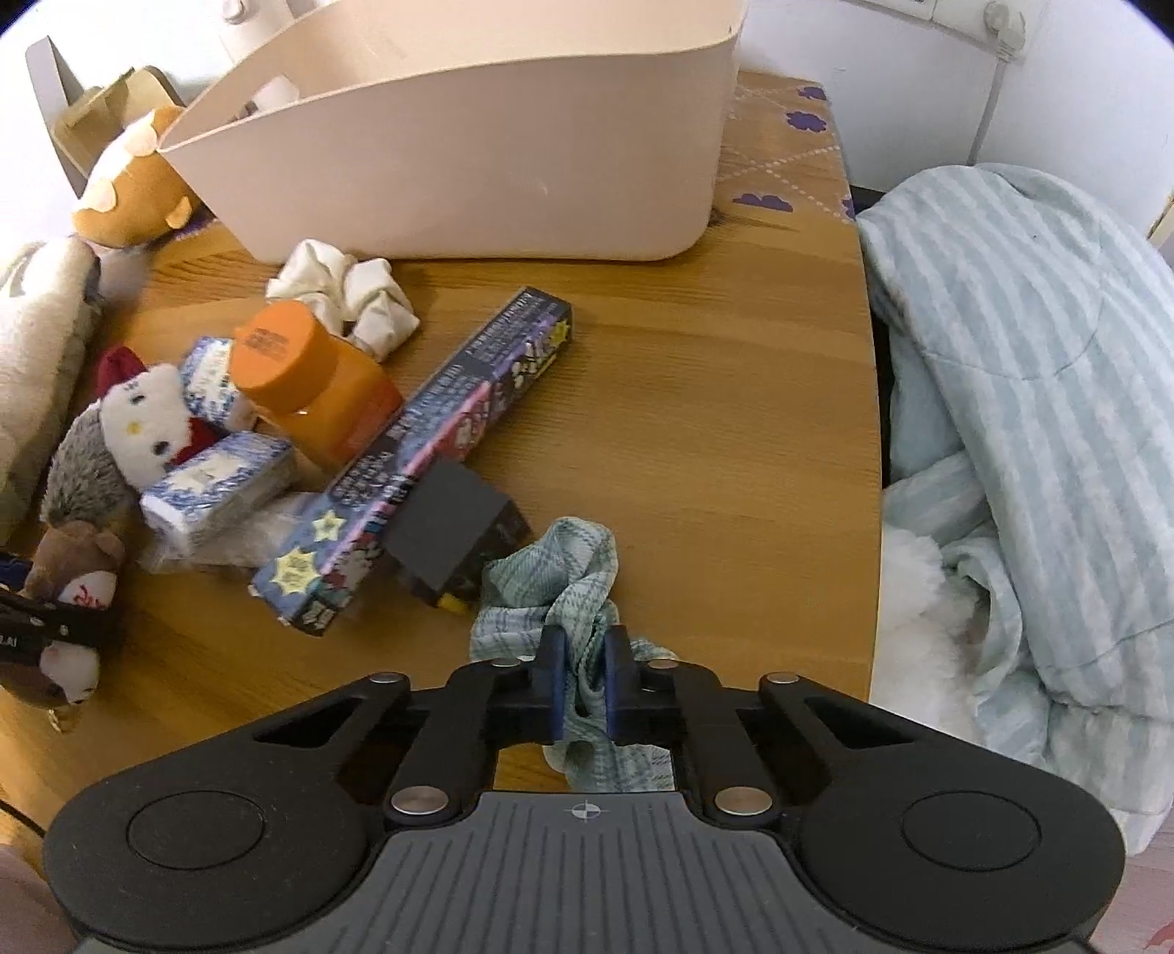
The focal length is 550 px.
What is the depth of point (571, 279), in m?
0.226
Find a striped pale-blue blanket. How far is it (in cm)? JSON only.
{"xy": [1026, 410], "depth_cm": 18.5}
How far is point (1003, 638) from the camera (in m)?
0.188
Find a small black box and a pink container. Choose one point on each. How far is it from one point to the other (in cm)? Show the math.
Small black box: at (447, 532), depth ≈ 17.5 cm
Pink container: at (469, 140), depth ≈ 16.5 cm
Offset across the image ≈ 14.3 cm
Depth offset = 17.5 - 16.5 = 1.0 cm
Straight-line distance = sqrt(offset across the image^2 + depth offset^2) = sqrt(14.3^2 + 1.0^2) = 14.3 cm
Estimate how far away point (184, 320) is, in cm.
25.5
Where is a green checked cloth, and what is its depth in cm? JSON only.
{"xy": [558, 572], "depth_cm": 13.8}
